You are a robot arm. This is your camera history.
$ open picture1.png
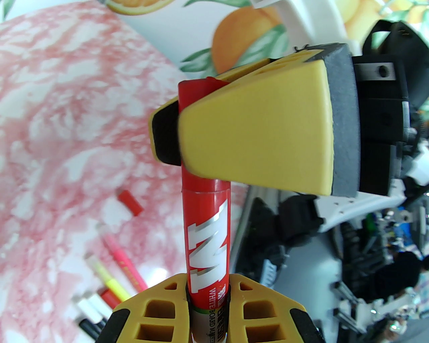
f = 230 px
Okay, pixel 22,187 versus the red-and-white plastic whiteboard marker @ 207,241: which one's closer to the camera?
The red-and-white plastic whiteboard marker @ 207,241
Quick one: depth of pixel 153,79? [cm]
About 46.4 centimeters
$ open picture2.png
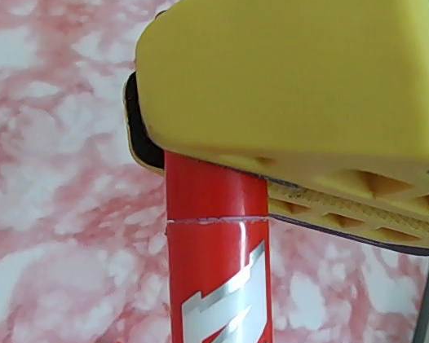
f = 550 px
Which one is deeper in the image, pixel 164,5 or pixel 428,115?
Pixel 164,5
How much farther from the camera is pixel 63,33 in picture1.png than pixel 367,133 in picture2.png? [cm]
27.6 centimeters
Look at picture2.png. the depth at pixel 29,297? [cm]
About 30.8 centimeters
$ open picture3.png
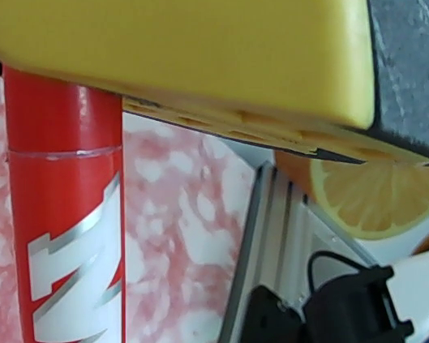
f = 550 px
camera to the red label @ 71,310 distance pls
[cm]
About 6.3 centimeters
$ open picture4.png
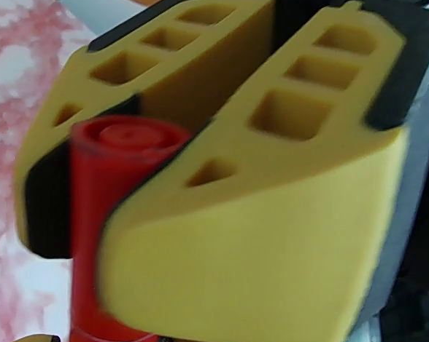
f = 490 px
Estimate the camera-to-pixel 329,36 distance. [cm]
About 8.1 centimeters
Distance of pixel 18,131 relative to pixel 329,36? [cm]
About 43.5 centimeters
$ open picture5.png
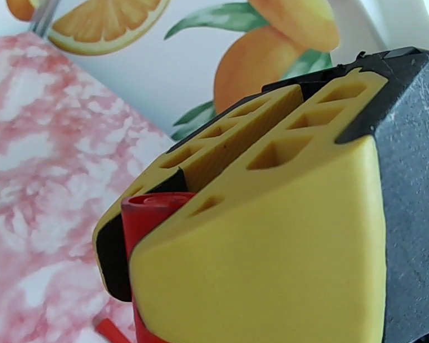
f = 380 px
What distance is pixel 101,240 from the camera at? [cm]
About 6.7 centimeters
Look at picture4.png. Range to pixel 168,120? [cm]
About 8.0 centimeters
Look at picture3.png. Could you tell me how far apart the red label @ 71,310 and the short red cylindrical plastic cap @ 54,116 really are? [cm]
About 2.4 centimeters
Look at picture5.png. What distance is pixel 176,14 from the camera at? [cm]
About 63.6 centimeters
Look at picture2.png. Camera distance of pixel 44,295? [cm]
About 31.5 centimeters
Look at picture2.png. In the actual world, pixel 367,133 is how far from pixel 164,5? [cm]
About 55.7 centimeters
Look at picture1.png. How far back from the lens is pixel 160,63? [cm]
About 51.1 centimeters
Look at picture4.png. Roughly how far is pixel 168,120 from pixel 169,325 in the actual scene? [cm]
About 3.4 centimeters
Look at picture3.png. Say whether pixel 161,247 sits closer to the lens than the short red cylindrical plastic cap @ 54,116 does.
No
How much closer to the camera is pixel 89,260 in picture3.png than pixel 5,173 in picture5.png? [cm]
34.1 centimeters
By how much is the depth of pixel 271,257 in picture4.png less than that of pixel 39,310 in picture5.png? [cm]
25.7 centimeters
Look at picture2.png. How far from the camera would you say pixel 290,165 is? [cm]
About 6.6 centimeters
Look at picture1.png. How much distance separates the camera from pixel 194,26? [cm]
About 50.8 centimeters
